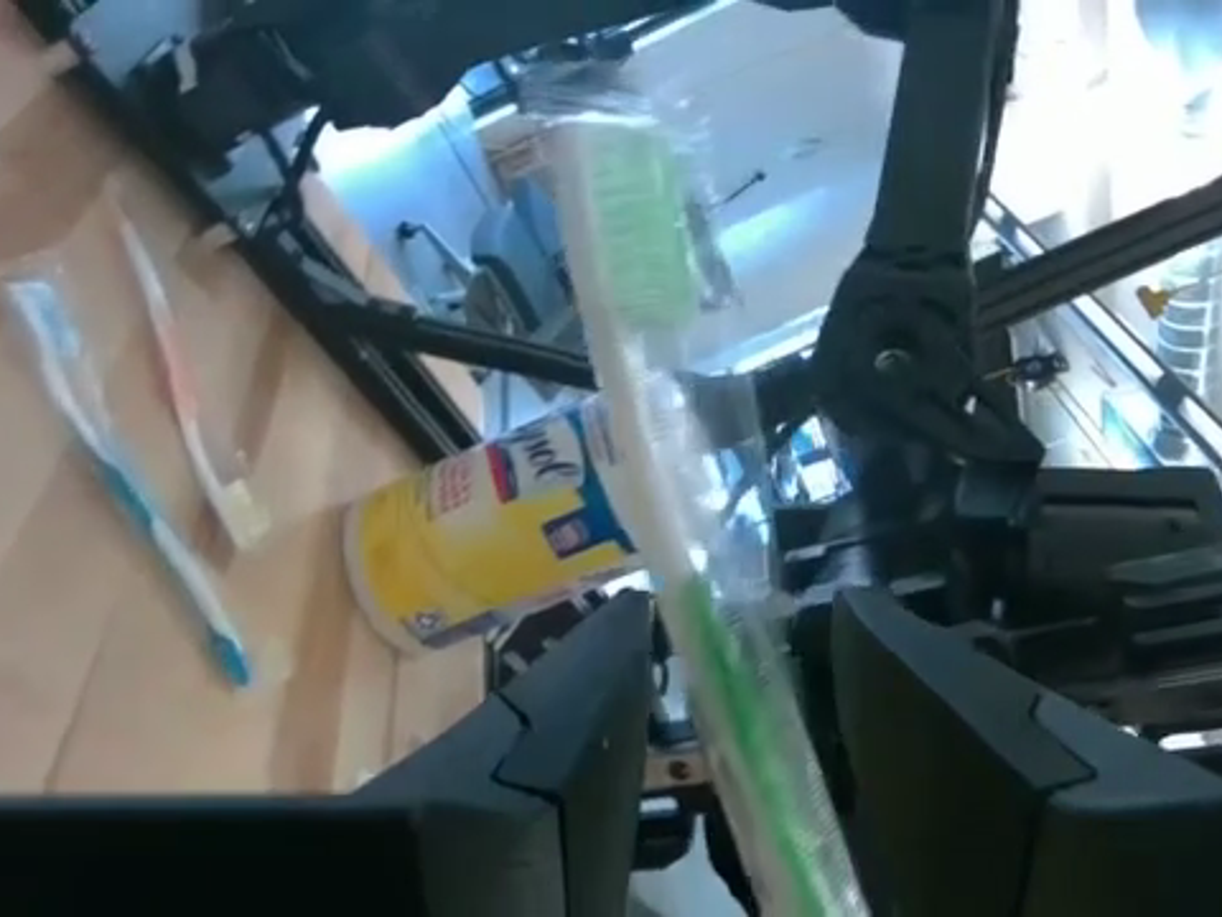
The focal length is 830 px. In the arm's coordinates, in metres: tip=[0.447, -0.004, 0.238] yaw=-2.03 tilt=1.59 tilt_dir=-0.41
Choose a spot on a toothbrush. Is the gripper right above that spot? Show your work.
Toothbrush: at (34, 296)
Where the gripper would land: left of the picture
Error right in the picture ≈ -0.134 m, after correcting for the viewing angle (in raw pixels, the point is right of the landing spot)
Error up in the picture ≈ 0.230 m
Picture right, in the arm's axes = (cos(yaw), sin(yaw)) = (cos(-2.03), sin(-2.03)) = (-0.443, -0.896)
Picture up, in the arm's axes = (-sin(yaw), cos(yaw)) = (0.896, -0.443)
Move = error right * picture right + error up * picture up = -0.134 * (-0.443, -0.896) + 0.230 * (0.896, -0.443) = (0.265, 0.018) m
Goal = tip + move = (0.447, -0.004) + (0.265, 0.018) = (0.712, 0.014) m
Distance to move = sqrt(0.265^2 + 0.018^2) = 0.266 m
Lined up (within 0.02 m)? 0.266 >= 0.02, so no
